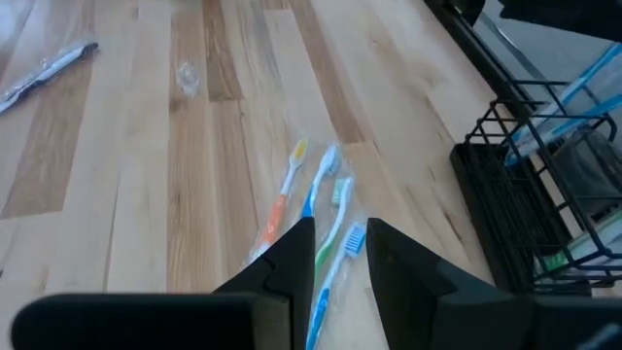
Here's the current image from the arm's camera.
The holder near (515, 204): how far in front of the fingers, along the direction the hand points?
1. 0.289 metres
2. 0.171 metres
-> 2
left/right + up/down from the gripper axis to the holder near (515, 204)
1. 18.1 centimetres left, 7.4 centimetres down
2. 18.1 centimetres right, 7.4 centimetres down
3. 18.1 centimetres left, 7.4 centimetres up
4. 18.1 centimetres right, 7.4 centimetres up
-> 2
